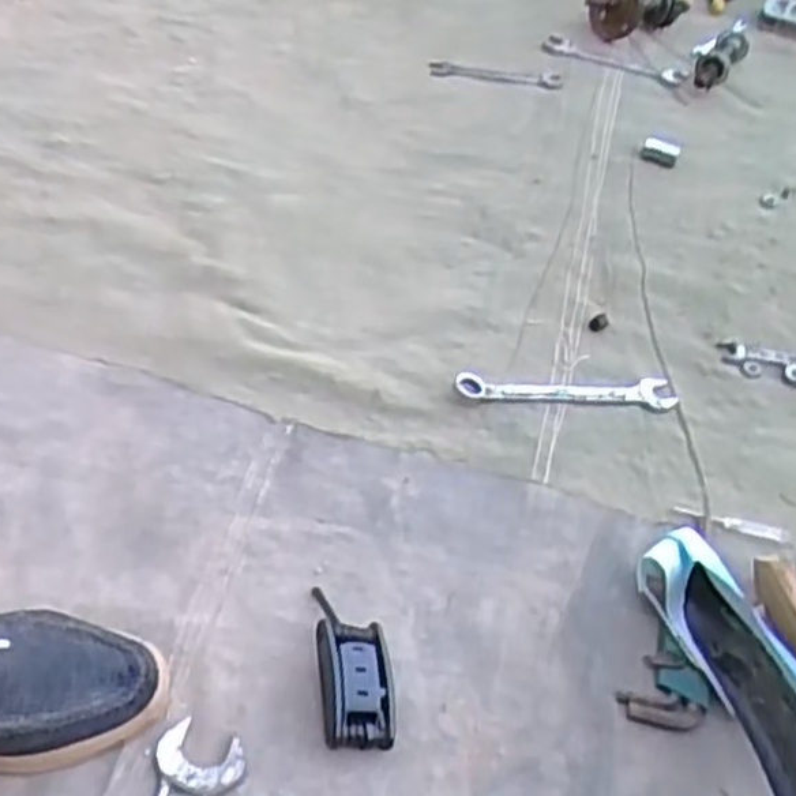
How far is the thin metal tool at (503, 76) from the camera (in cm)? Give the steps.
Edges: (428, 66), (562, 82)
Physical span parallel to the image plane ≈ 15.4 cm
Span in pixels = √((562 - 428)² + (82 - 66)²) = 135 px
Focal length ≈ 970 px
Distance from the camera = focal length × physical span / span in pixels = 970 × 15.4 / 135 = 110.7 cm
